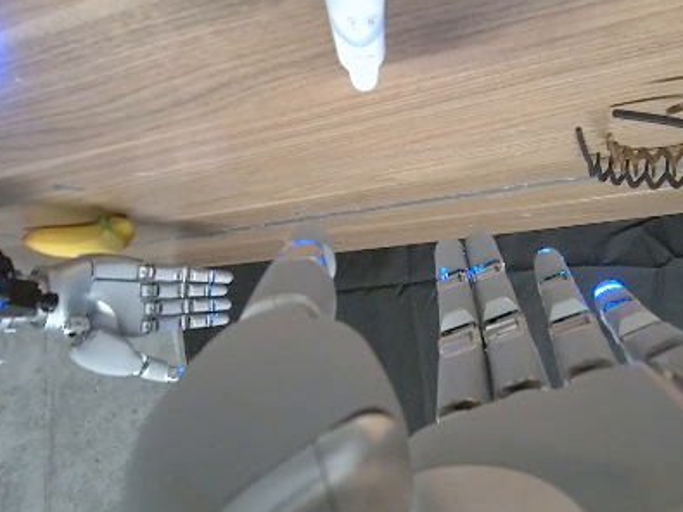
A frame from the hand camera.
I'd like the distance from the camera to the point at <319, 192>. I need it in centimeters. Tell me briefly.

The camera is 46.4 cm from the point at <319, 192>.

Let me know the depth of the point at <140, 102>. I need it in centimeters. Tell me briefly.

Estimated at 29.7 cm.

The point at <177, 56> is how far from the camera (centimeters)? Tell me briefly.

Somewhere near 24.6 cm.

